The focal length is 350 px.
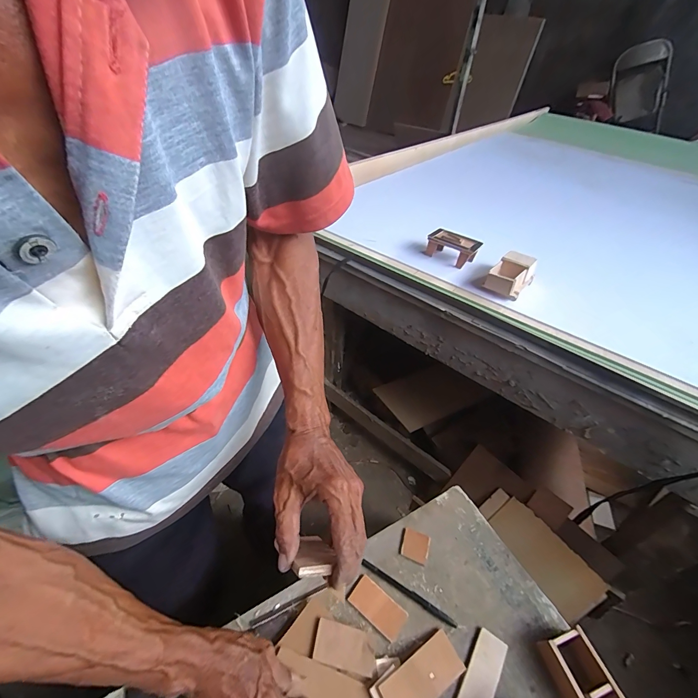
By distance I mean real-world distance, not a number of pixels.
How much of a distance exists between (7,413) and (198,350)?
105 mm

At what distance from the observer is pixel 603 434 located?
0.660 m

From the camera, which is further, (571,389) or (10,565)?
(571,389)

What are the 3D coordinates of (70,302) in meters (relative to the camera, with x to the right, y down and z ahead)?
(-0.135, -0.023, 0.168)

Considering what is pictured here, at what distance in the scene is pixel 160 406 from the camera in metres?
0.249

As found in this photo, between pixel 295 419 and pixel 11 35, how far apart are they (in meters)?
0.304

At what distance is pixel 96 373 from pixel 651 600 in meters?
1.433

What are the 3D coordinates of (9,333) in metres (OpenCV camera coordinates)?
(-0.144, -0.007, 0.148)

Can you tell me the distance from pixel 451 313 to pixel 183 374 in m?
0.593

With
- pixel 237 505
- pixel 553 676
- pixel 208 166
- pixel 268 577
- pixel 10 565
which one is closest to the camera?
pixel 208 166

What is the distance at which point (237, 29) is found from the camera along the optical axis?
0.176 metres

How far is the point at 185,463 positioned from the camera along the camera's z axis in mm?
358

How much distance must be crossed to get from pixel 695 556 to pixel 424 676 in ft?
2.106

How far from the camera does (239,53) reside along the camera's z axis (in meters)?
0.184

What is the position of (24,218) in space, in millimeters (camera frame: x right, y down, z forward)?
(-120, -48, 128)

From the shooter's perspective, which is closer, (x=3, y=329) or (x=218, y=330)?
(x=3, y=329)

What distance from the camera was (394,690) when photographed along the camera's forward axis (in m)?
0.382

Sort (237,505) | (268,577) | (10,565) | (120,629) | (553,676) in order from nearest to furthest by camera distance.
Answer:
(10,565) < (120,629) < (553,676) < (268,577) < (237,505)

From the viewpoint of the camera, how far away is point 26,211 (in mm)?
128

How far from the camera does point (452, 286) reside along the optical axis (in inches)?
29.11

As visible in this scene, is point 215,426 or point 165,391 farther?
point 215,426

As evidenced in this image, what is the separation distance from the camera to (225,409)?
0.366m

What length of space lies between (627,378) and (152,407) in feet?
2.318
